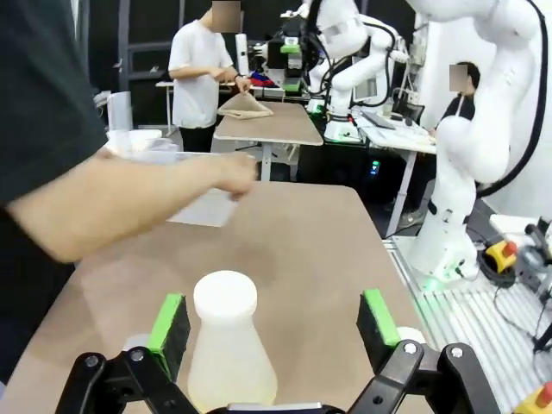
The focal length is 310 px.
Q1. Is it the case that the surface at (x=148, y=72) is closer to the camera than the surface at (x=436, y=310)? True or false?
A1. false

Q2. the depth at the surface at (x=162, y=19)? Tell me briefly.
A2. Approximately 394 centimetres.

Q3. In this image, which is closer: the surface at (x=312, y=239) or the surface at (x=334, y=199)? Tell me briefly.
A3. The surface at (x=312, y=239), it seems.

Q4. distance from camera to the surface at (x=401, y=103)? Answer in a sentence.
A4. The depth is 395 centimetres.

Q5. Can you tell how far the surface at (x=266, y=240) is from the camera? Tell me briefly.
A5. 61 centimetres, roughly.

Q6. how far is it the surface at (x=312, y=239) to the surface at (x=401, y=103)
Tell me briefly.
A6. Approximately 405 centimetres.

